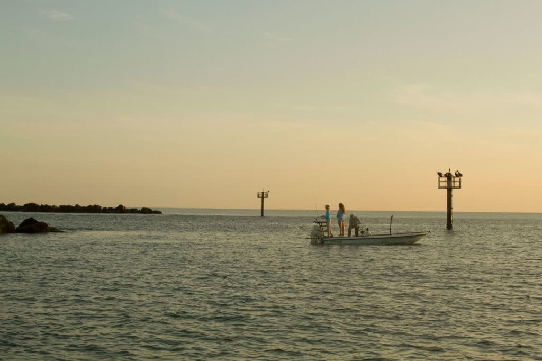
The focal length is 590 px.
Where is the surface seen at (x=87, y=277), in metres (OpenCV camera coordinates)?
(-7.76, 4.07, 24.84)

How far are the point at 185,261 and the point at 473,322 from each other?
755 inches

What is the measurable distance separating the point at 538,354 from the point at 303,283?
1126cm

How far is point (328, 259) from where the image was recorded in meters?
33.3

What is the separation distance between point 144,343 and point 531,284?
55.7 feet

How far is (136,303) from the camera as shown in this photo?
60.6ft

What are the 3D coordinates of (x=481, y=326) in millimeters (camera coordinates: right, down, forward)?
(5499, 3825, 15398)

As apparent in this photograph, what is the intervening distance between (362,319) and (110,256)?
22.6m

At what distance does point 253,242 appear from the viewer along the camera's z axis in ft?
163

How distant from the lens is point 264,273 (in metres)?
26.4

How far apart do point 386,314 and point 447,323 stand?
1.80 metres

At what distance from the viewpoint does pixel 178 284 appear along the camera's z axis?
22.9 m

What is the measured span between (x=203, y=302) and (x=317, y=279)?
7.04 meters

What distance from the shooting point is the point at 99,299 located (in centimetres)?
1922

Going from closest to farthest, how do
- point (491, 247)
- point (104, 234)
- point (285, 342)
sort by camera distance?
point (285, 342) → point (491, 247) → point (104, 234)

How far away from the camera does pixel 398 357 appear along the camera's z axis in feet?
41.1

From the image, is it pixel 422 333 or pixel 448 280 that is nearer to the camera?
pixel 422 333

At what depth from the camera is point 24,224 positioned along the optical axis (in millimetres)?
58062

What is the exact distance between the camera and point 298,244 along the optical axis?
4688 centimetres

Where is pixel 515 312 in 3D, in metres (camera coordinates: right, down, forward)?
(7.23, 3.91, 17.44)

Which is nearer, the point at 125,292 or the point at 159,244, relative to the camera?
the point at 125,292

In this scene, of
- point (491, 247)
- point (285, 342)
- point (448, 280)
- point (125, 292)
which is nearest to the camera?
point (285, 342)
